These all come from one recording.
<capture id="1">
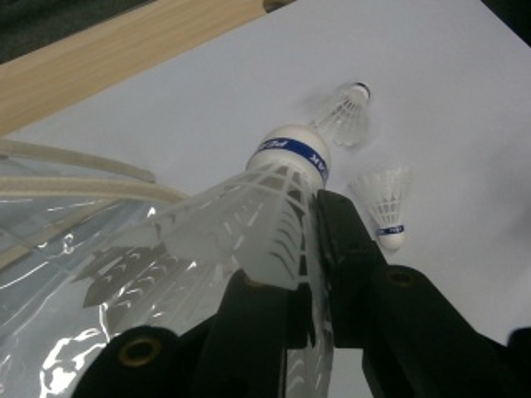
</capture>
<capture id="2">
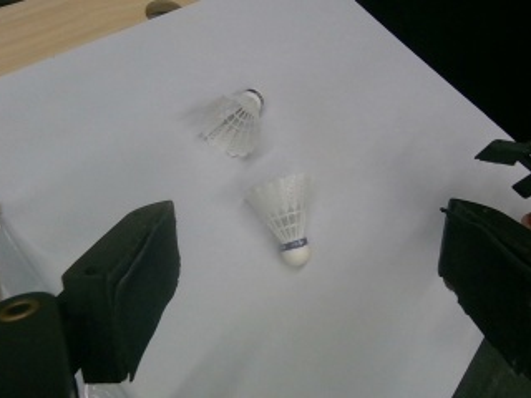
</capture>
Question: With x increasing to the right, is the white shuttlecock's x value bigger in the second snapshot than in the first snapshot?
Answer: No

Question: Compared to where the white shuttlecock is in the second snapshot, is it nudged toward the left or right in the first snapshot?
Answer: Right

